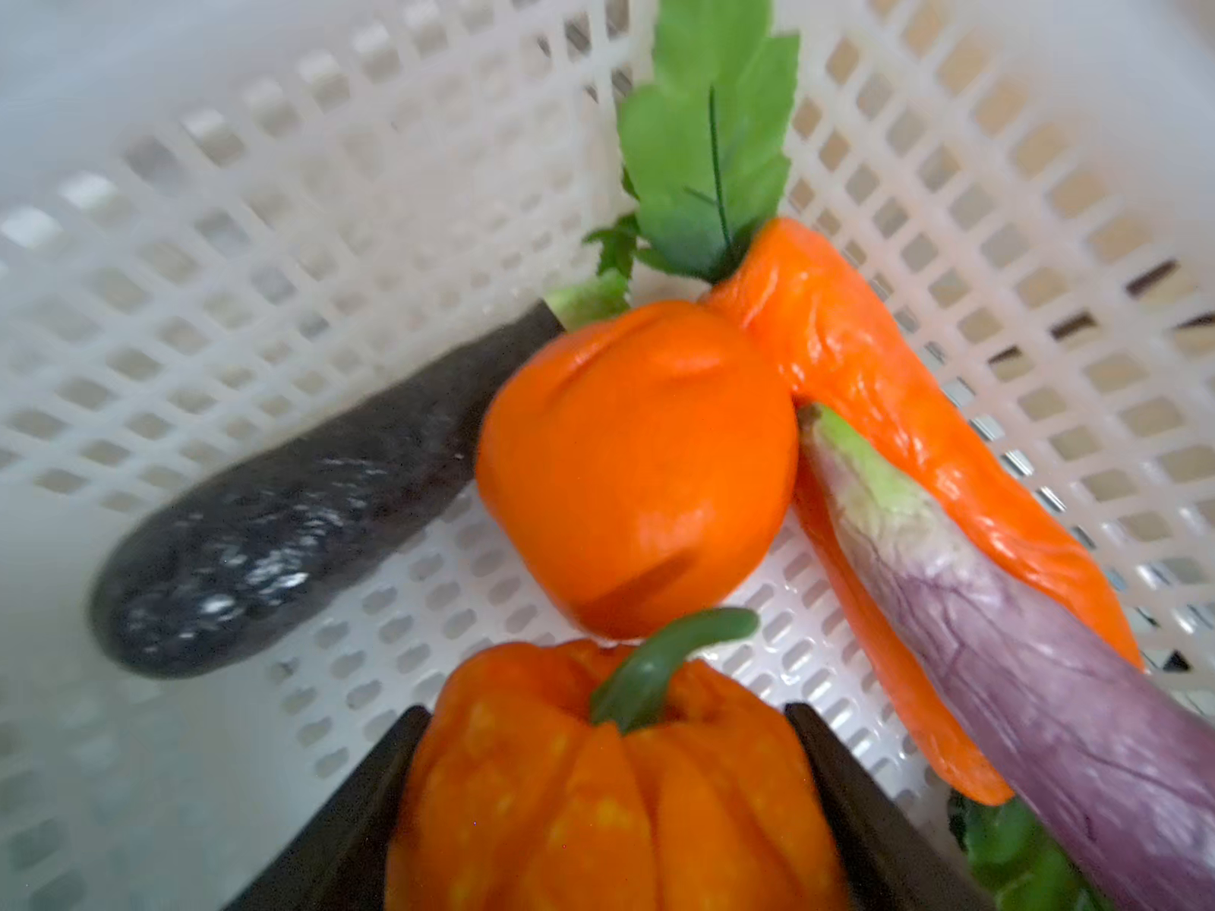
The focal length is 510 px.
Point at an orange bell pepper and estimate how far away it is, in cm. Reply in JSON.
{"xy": [553, 811], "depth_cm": 6.1}
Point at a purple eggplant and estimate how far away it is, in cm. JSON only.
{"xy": [1176, 821], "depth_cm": 8.4}
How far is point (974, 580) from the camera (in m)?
0.097
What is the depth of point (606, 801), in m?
0.062
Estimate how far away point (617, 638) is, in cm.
10.1
